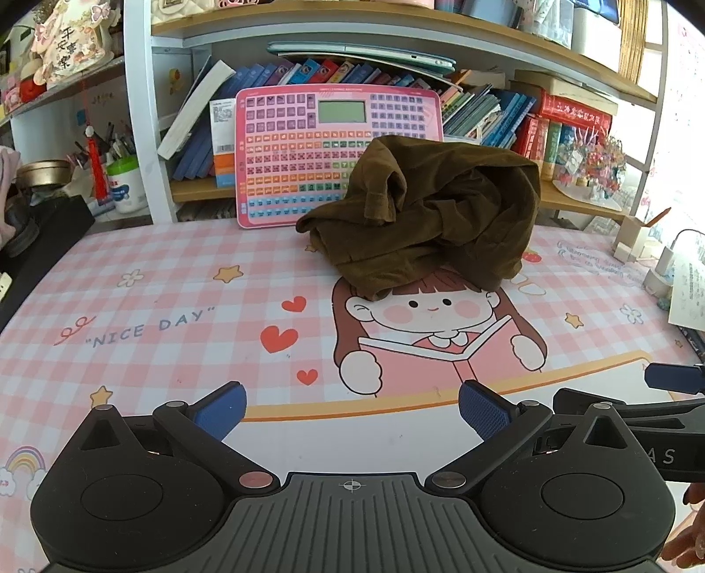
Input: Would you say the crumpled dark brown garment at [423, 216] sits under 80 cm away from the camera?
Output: Yes.
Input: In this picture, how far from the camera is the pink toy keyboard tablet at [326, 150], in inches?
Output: 17.1 in.
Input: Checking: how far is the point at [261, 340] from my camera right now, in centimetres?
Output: 28.5 cm.
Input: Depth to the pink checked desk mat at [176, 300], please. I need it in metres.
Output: 0.324 m.
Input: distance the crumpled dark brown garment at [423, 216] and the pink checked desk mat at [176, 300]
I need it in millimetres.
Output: 281 mm.
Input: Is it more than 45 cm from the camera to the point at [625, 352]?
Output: No.
